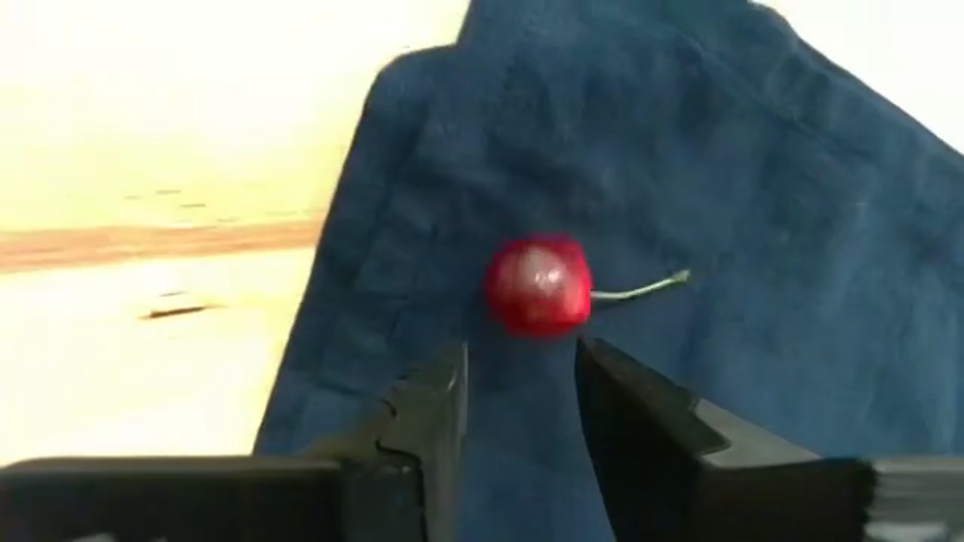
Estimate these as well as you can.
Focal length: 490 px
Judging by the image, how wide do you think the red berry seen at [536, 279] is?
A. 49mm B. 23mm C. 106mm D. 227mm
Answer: B
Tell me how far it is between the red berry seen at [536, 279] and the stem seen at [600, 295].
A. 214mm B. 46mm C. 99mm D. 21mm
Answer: D
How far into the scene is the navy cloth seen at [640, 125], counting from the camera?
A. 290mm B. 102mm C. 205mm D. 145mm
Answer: B
